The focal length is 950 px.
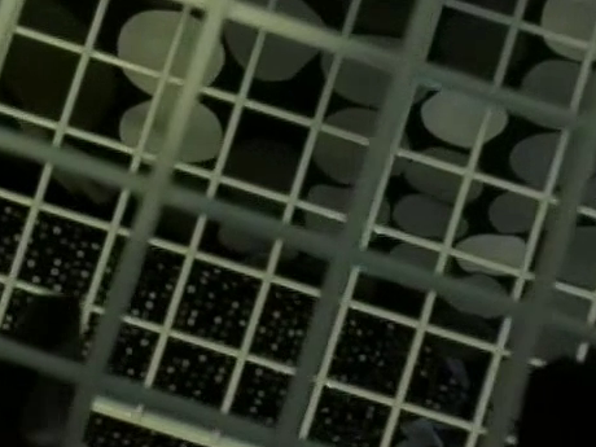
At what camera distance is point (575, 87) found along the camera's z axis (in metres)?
0.488

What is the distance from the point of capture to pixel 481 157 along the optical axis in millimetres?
514

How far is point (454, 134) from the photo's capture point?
1.665 feet

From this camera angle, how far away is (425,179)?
518mm

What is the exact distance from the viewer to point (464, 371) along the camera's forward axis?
0.543 m

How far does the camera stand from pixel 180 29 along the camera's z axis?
453mm

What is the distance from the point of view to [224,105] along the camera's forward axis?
0.480m

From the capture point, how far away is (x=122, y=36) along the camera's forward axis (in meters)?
0.459

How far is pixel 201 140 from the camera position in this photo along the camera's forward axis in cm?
48.7
